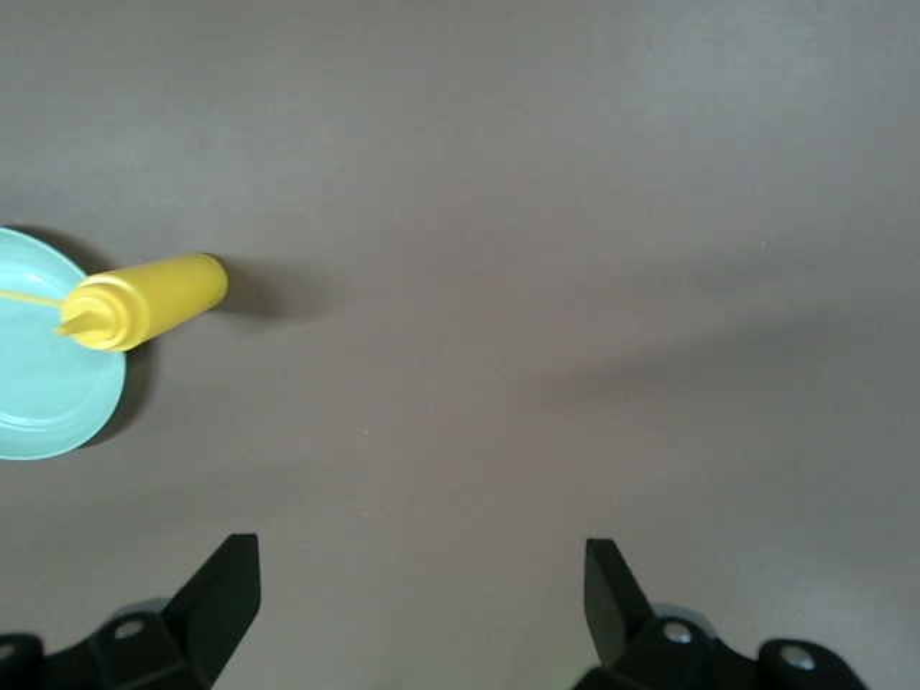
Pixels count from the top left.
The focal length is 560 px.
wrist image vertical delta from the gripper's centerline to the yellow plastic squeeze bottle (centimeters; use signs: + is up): 6.4
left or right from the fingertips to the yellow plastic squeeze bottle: left
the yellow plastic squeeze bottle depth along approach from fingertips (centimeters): 16.8
